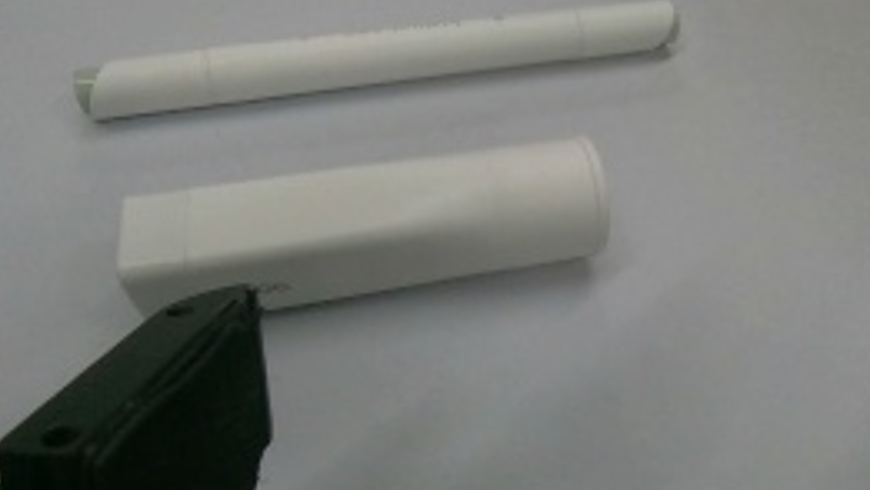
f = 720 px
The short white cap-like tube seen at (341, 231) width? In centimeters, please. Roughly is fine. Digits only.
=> 2
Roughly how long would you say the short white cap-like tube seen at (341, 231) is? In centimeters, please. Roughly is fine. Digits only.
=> 9
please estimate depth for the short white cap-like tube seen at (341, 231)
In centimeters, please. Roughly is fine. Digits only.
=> 13
